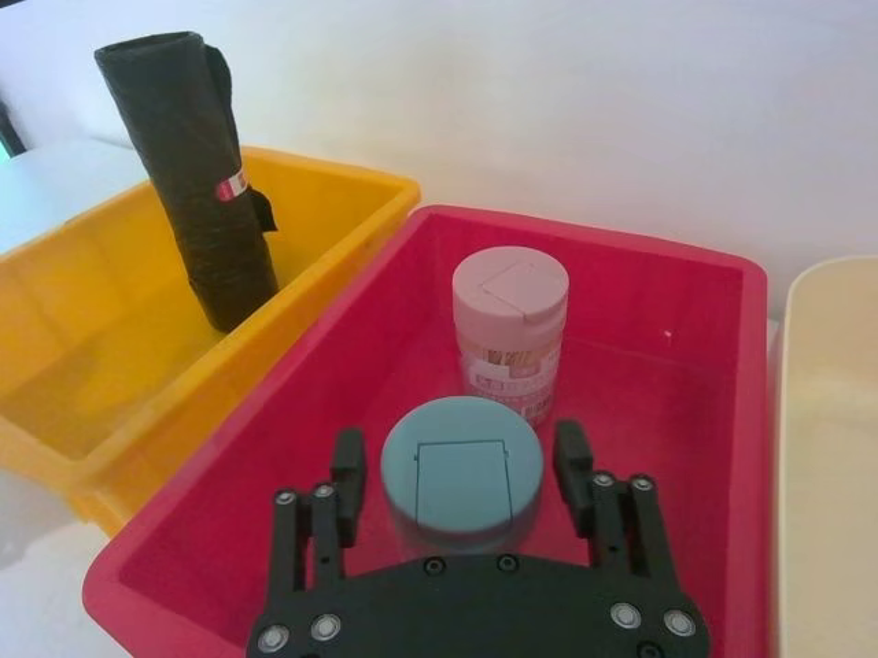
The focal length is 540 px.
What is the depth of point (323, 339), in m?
0.230
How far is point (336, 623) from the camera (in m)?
0.103
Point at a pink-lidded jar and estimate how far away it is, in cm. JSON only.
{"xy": [509, 331], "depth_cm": 21.8}
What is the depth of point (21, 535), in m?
0.244
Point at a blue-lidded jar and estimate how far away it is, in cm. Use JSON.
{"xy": [456, 480], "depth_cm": 15.6}
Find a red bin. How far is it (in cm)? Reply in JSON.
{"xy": [687, 396], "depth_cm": 27.7}
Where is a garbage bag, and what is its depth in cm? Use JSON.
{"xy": [205, 180], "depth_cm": 26.8}
